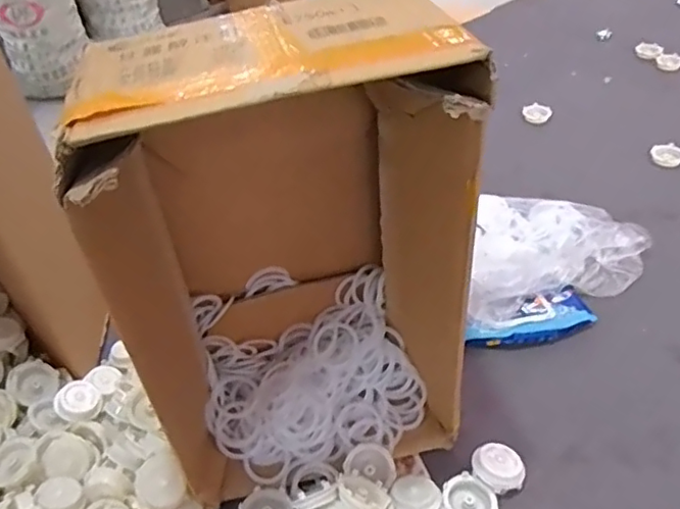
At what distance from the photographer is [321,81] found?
404mm

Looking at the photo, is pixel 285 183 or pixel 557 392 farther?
pixel 557 392

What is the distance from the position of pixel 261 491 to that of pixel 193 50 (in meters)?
0.490

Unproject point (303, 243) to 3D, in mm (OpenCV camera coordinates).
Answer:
(-48, -15, 758)

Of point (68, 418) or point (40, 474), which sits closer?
point (40, 474)

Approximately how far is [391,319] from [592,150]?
2.349ft

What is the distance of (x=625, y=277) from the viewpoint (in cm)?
93.6

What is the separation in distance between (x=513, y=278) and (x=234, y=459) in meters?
0.464

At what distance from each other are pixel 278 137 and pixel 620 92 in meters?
1.074

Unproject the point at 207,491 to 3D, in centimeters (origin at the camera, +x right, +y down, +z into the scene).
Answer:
(-15.1, 27.0, 66.1)

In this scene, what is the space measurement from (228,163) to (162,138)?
83 mm

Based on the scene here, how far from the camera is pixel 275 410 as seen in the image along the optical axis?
0.712 m

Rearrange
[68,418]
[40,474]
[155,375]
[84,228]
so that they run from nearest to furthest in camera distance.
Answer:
[84,228] < [155,375] < [40,474] < [68,418]

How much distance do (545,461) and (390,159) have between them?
1.363ft

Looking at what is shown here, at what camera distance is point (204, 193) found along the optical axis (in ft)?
2.245

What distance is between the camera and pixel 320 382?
0.750 metres

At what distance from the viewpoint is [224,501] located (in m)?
0.684

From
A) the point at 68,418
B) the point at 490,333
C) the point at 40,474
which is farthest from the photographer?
the point at 490,333

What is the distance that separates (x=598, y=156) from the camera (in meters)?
1.215

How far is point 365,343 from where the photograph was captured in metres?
0.751

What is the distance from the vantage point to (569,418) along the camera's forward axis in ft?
2.495

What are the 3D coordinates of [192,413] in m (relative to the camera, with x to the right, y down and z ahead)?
(-0.169, 0.182, 0.661)

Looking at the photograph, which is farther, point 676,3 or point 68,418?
point 676,3
